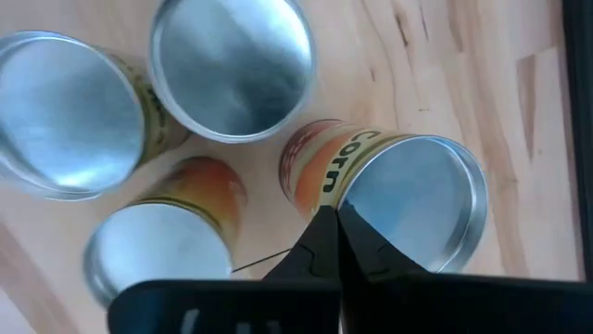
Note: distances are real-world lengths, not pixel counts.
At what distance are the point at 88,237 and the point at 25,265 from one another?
0.214 feet

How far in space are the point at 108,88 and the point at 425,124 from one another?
256mm

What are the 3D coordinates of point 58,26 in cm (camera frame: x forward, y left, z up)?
(19.3, 15.7, 9.3)

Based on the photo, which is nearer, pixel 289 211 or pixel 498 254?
pixel 289 211

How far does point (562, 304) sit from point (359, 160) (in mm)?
79

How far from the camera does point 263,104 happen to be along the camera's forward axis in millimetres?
125

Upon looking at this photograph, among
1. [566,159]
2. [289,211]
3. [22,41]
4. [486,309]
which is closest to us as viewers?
[486,309]

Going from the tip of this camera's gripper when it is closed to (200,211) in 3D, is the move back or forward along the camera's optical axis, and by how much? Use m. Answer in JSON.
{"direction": "forward", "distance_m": 0.030}

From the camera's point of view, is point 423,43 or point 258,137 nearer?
point 258,137

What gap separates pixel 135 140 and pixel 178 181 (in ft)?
0.15

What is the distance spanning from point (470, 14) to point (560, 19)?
0.09 metres

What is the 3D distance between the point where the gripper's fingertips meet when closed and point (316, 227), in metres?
0.03

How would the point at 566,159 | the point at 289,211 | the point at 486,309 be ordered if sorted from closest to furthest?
the point at 486,309 → the point at 289,211 → the point at 566,159

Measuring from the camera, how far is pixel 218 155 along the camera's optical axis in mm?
229

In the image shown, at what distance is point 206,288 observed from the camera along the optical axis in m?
0.04

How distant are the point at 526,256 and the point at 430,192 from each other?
0.30 m

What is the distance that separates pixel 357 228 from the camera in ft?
0.28

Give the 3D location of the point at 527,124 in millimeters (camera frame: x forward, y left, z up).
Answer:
(295, -224, 44)

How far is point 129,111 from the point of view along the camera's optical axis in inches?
4.67

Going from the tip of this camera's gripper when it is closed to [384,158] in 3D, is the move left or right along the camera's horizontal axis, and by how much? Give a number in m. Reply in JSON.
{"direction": "right", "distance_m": 0.023}

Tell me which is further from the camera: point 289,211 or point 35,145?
point 289,211

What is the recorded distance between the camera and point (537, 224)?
0.33 metres

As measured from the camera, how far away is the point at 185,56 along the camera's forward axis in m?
0.12

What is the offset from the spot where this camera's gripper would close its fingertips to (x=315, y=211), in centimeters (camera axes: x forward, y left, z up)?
(1.5, 0.5, 0.1)

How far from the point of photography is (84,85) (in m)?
0.12

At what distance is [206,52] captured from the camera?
4.67 inches

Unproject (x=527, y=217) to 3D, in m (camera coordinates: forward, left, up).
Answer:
(0.324, -0.246, -0.052)
